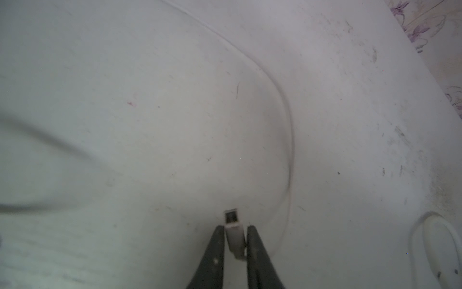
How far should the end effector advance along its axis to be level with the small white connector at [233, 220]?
0.007 m
